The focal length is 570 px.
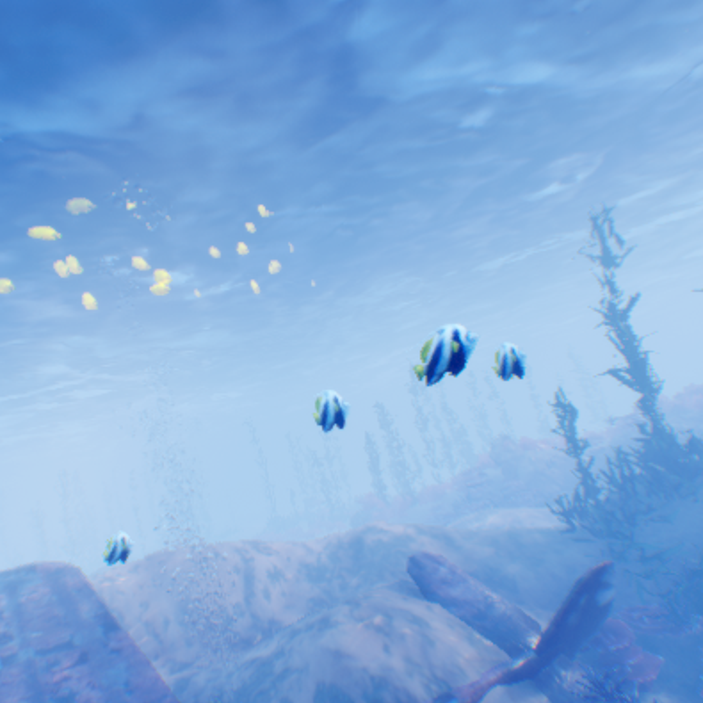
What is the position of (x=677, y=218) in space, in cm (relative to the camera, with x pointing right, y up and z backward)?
(1760, 736, -3434)

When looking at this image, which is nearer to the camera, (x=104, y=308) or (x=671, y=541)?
(x=671, y=541)

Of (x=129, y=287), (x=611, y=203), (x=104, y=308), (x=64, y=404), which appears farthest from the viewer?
(x=64, y=404)

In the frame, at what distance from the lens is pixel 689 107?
20.4 meters

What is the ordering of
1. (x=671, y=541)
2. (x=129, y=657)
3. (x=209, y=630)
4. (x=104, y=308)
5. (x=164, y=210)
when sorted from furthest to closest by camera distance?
(x=104, y=308), (x=164, y=210), (x=671, y=541), (x=209, y=630), (x=129, y=657)

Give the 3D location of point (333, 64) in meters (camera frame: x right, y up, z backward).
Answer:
(-0.49, 6.29, -12.63)

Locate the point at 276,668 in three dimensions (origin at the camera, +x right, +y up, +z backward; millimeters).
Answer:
(-1193, -4821, -8528)

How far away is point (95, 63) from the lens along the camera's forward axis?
1036cm

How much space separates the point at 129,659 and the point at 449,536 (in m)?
7.62

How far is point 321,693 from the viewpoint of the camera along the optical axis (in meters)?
7.94

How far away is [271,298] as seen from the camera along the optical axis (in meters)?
28.2

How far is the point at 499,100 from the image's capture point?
16256 mm

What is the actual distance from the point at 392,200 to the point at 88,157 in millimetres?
10895

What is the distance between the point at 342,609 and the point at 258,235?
47.2ft

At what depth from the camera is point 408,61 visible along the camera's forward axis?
13.3m

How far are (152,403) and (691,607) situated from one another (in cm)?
4518

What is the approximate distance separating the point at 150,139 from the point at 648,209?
26.5 m

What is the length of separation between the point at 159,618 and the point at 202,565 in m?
1.56

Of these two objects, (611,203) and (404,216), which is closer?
(404,216)

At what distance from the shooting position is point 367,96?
46.5 feet

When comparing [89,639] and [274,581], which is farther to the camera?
[274,581]

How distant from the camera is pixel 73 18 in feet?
30.5

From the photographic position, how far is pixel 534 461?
24.8m
